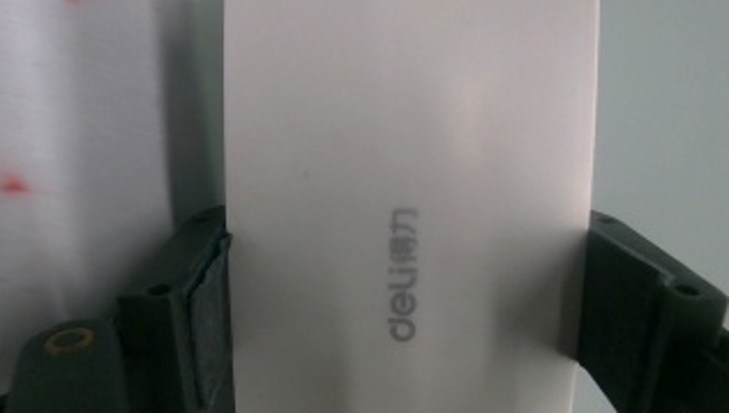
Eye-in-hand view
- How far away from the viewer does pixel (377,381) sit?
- approx. 8.9 cm
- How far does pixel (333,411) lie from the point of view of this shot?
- approx. 9.0 cm
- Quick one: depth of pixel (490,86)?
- approx. 8.7 cm
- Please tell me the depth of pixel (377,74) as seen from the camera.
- approx. 8.7 cm
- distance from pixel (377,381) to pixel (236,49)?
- approx. 6.3 cm
